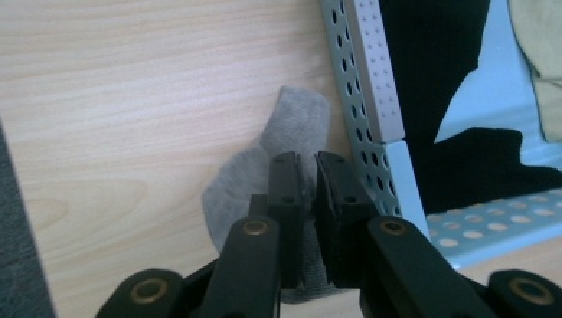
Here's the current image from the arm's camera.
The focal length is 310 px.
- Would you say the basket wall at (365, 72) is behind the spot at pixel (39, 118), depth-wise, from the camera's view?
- nope
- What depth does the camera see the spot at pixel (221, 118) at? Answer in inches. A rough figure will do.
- approx. 8 inches
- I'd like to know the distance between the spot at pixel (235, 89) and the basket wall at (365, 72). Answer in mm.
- approx. 94 millimetres
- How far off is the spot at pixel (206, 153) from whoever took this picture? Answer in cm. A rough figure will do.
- approx. 20 centimetres
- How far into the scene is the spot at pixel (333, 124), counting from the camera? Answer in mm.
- approx. 218 millimetres
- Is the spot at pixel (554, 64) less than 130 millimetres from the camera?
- nope
